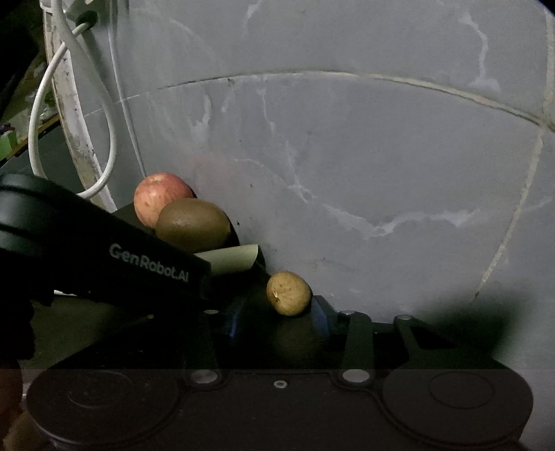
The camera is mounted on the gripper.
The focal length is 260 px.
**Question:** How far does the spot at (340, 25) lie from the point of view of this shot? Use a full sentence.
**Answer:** The camera sees the spot at (340, 25) at a depth of 6.6 cm.

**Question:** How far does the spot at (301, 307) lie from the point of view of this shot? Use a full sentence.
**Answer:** The camera sees the spot at (301, 307) at a depth of 15.7 cm.

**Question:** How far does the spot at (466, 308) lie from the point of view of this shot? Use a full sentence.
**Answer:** The camera sees the spot at (466, 308) at a depth of 8.1 cm.

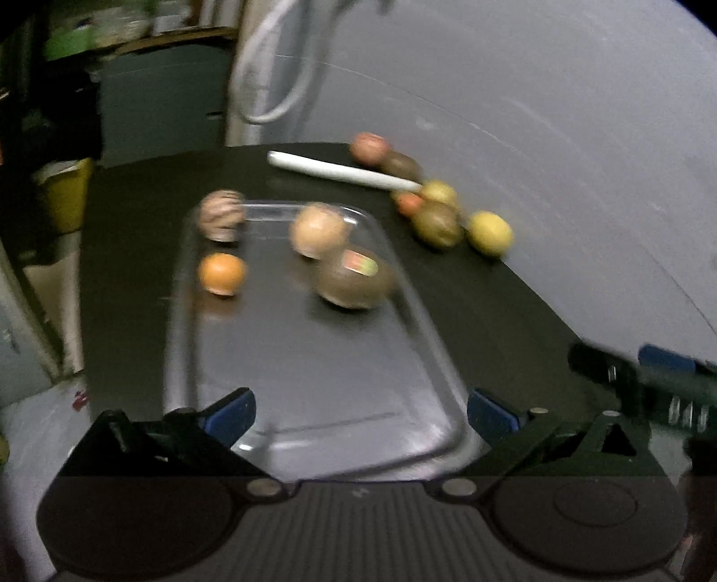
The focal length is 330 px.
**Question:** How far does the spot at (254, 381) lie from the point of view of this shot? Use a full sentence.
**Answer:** The camera sees the spot at (254, 381) at a depth of 21.4 cm.

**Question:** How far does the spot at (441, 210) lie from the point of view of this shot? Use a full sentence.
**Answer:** The camera sees the spot at (441, 210) at a depth of 36.4 cm.

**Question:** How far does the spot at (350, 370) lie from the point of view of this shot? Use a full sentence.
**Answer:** The camera sees the spot at (350, 370) at a depth of 24.3 cm.

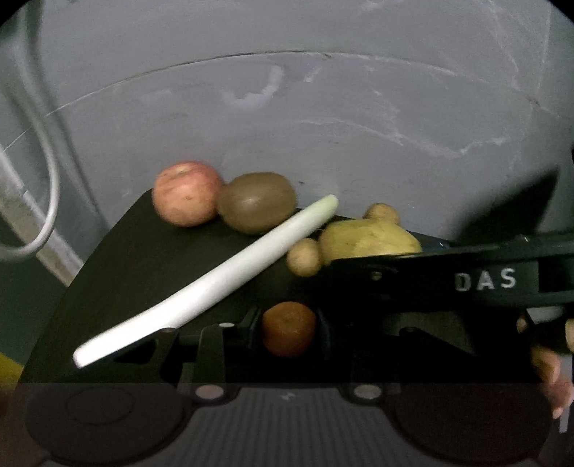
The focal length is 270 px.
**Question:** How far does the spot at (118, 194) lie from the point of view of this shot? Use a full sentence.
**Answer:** The camera sees the spot at (118, 194) at a depth of 38.5 cm.

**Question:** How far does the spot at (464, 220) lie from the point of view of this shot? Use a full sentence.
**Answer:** The camera sees the spot at (464, 220) at a depth of 20.1 cm.

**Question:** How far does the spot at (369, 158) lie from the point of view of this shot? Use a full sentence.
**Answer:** The camera sees the spot at (369, 158) at a depth of 19.9 cm.

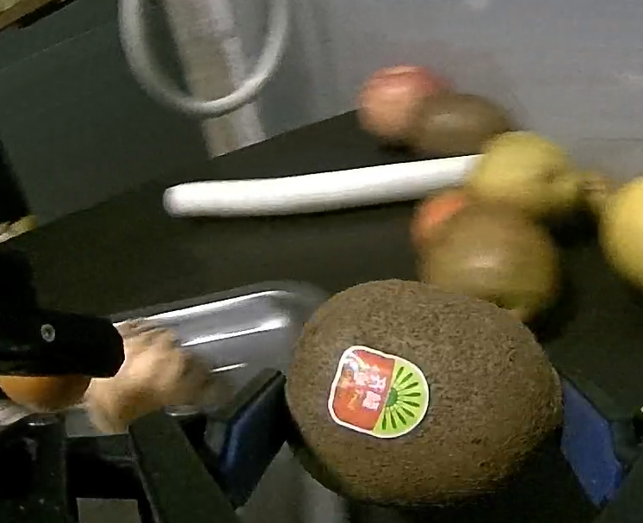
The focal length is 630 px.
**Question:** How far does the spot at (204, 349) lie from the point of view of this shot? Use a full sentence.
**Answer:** The camera sees the spot at (204, 349) at a depth of 31.8 cm.

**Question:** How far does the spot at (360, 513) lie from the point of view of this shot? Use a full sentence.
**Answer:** The camera sees the spot at (360, 513) at a depth of 21.6 cm.

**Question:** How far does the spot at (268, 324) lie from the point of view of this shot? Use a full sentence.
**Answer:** The camera sees the spot at (268, 324) at a depth of 31.5 cm.

